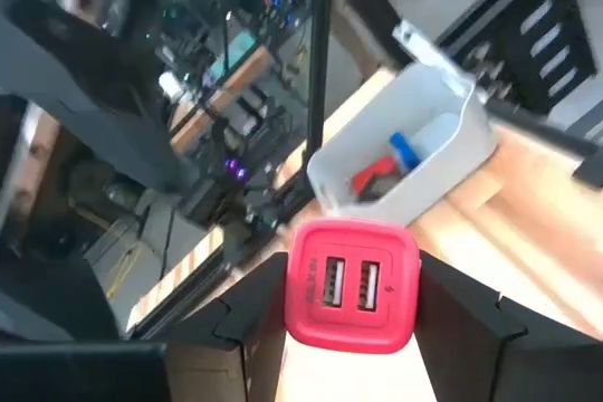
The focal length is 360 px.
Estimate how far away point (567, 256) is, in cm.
28.5
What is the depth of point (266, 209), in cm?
61.9
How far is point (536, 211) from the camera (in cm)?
32.4
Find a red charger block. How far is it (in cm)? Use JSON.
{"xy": [351, 284], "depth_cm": 9.3}
